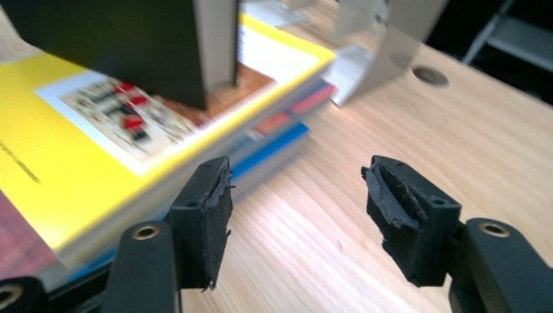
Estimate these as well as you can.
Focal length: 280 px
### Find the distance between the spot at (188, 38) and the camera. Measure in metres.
I'd say 0.132 m.

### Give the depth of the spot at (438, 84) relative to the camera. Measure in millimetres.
Its depth is about 369 mm.

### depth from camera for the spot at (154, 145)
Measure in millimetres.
142 mm from the camera.

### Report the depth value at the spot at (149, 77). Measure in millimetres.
About 163 mm.

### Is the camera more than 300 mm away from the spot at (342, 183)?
no

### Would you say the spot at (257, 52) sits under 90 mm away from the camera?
no

